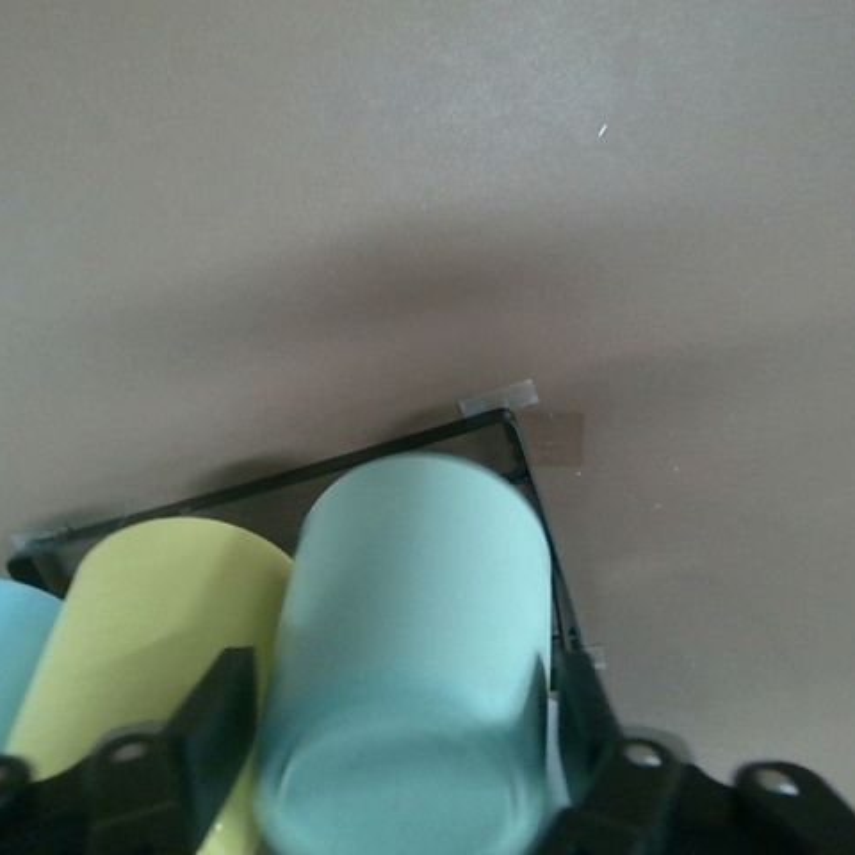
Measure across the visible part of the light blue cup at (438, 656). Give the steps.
Physical span ≈ 5.8 cm
Edge pixels: (276, 651), (547, 660)
Span in the image = √((547 − 276)² + (660 − 651)²) = 271 px
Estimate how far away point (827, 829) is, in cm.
9.3
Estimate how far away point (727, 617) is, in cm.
30.2
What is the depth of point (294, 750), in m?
0.124
